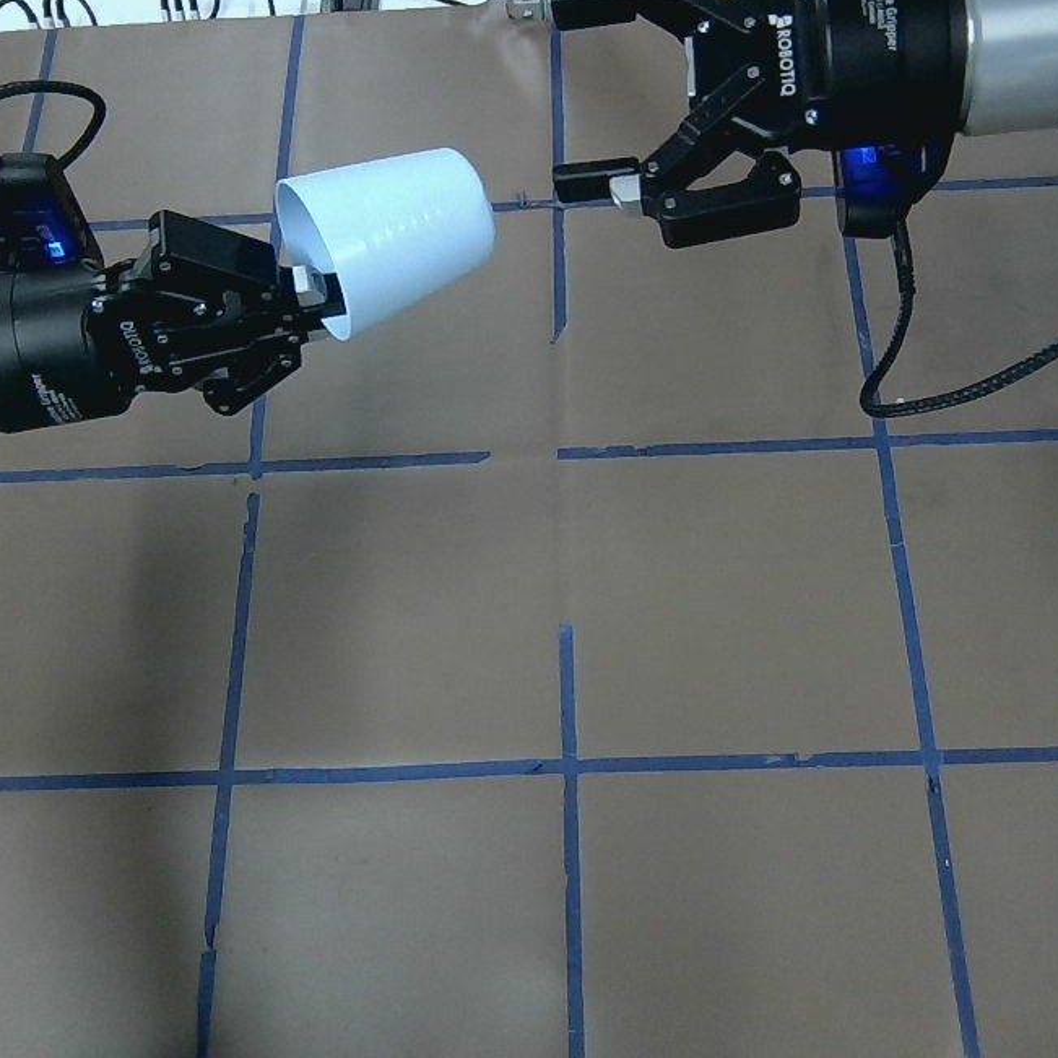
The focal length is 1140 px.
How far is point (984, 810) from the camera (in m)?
0.759
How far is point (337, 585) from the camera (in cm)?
85.0
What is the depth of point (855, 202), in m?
0.541
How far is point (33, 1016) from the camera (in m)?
0.738
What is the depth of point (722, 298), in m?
0.937
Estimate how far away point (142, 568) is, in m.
0.865
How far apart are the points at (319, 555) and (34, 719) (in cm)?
23.2
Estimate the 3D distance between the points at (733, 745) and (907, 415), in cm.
28.9
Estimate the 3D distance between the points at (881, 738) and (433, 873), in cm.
31.9
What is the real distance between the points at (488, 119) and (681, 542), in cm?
44.0
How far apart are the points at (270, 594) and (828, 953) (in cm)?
45.8
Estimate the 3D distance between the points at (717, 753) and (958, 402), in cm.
33.2
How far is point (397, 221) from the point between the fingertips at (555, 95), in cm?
9.2
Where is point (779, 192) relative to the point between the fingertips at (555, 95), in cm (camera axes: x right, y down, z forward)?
9.1, 5.6, -4.8
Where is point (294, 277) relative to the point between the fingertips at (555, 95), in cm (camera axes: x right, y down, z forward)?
-12.2, 7.8, 2.4
